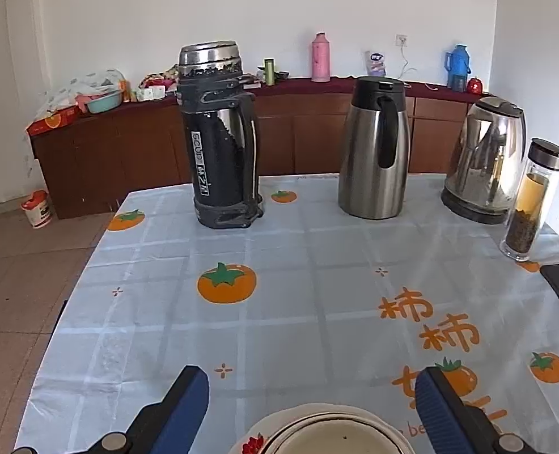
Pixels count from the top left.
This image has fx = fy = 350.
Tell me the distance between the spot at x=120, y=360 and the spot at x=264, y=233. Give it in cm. 33.4
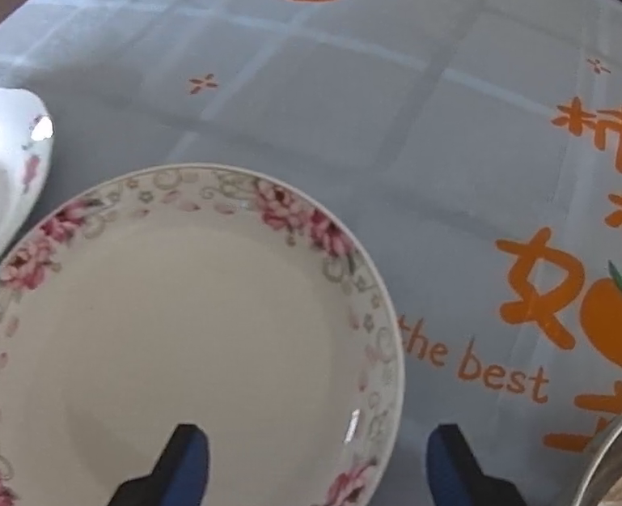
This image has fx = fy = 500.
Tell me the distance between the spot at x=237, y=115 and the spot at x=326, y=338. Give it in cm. 15.3
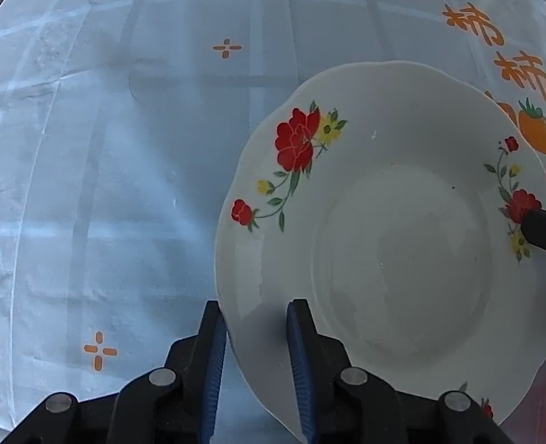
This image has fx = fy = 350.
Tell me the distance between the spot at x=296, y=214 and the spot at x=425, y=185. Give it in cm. 7.0
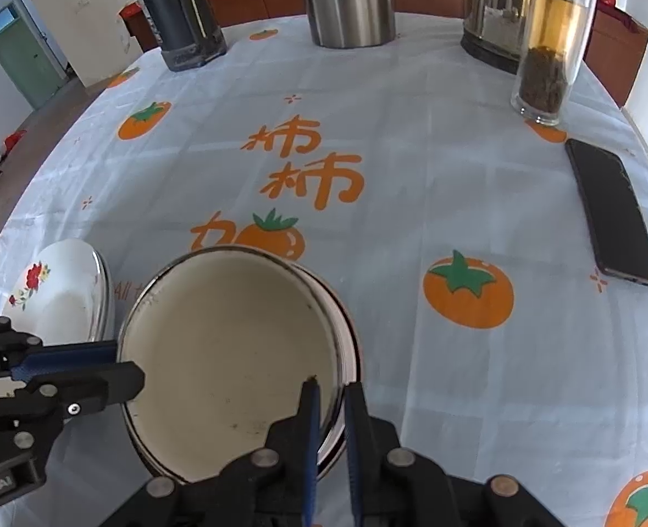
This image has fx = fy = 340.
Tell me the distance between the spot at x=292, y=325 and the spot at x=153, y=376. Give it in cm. 7.5
